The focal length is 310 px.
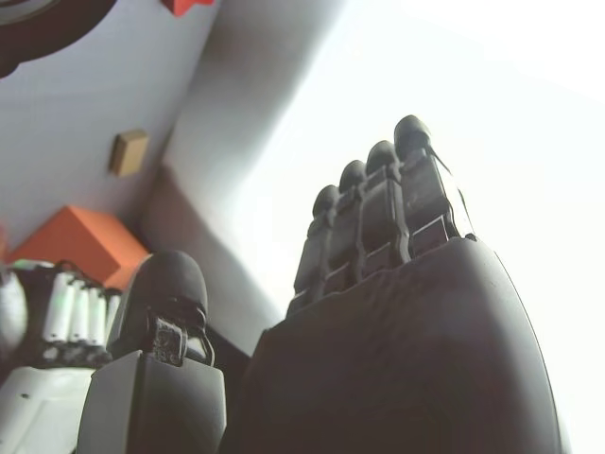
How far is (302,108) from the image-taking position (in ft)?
1.19

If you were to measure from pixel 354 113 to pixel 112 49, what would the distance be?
23.3 cm

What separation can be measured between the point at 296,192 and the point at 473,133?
22.1cm

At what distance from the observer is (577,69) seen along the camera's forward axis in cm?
27.4

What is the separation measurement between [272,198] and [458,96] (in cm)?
25.6

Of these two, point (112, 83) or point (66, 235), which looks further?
point (66, 235)

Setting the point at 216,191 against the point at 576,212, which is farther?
the point at 216,191

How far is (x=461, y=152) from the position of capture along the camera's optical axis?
1.105 ft

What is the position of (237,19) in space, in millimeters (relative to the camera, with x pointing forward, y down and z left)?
(328, -236, 91)

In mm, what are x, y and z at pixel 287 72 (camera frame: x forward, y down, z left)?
(347, -189, 40)

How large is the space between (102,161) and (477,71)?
41.5 cm

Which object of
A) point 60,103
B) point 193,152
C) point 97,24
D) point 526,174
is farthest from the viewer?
point 193,152

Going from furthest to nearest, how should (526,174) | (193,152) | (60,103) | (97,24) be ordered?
(193,152) → (526,174) → (60,103) → (97,24)

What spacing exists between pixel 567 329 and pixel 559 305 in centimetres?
4.3

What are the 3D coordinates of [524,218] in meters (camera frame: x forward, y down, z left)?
(0.350, -0.026, -0.226)

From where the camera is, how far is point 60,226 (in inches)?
14.39

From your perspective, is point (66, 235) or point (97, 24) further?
point (66, 235)

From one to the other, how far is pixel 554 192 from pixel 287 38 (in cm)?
32.6

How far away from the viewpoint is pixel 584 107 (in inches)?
11.19

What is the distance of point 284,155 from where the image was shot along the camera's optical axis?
0.40m

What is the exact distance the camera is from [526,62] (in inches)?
11.18

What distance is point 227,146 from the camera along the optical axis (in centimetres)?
41.6

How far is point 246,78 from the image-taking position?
14.26 inches
